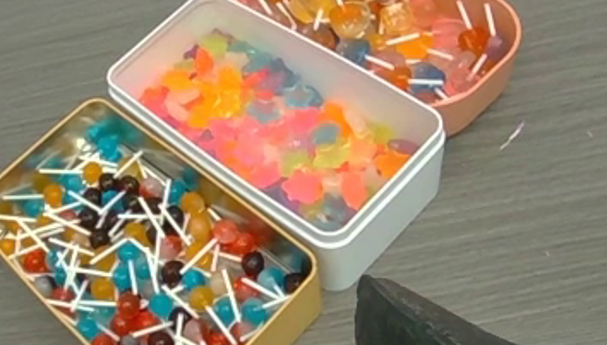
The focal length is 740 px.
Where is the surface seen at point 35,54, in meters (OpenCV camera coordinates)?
(-0.209, -0.093, 0.556)

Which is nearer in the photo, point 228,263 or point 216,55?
point 228,263

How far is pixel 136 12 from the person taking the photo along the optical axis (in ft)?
1.874

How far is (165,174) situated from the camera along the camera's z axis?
18.53 inches

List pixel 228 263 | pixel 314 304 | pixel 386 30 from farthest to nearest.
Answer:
pixel 386 30 → pixel 228 263 → pixel 314 304

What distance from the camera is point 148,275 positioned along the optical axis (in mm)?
427

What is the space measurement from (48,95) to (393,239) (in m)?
0.273

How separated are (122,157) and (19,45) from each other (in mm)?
163

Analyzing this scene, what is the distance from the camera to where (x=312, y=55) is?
458 mm

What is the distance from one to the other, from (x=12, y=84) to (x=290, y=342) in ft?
0.986

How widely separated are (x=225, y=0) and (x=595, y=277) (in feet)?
0.877

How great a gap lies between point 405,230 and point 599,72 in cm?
16.3

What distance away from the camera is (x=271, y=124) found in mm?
474

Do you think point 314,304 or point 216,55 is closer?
point 314,304

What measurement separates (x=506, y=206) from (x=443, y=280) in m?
0.060

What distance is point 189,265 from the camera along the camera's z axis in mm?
425

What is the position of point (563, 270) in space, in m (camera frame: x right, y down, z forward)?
(0.136, 0.053, 0.429)

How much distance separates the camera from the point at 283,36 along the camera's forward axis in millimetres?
465

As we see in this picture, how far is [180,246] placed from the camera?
0.436 metres

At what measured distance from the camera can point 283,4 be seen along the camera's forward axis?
498mm

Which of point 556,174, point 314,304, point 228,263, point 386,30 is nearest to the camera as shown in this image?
point 314,304

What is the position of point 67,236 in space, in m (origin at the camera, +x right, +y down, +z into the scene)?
(-0.147, 0.039, 0.444)

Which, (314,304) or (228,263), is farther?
(228,263)
